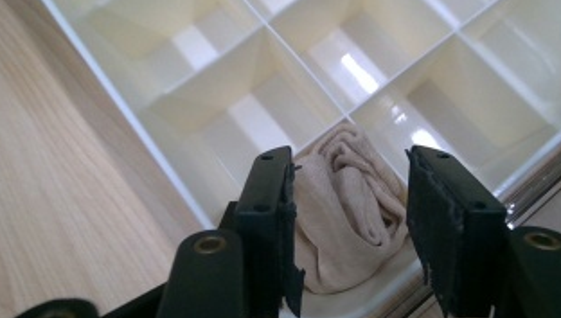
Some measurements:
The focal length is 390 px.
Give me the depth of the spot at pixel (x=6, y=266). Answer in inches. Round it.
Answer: 8 inches
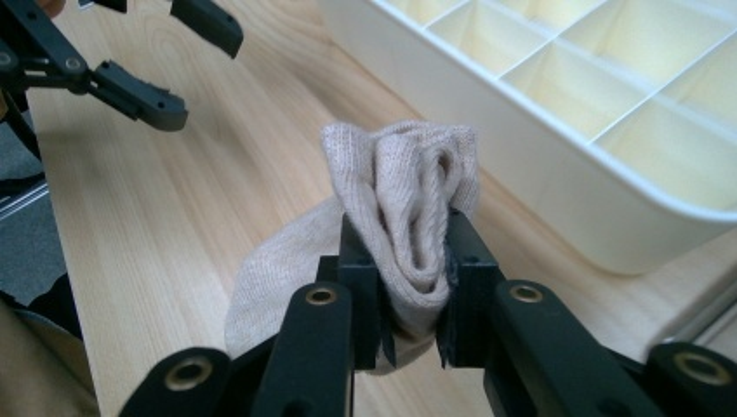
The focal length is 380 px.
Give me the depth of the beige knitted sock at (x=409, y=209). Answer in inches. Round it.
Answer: 3 inches
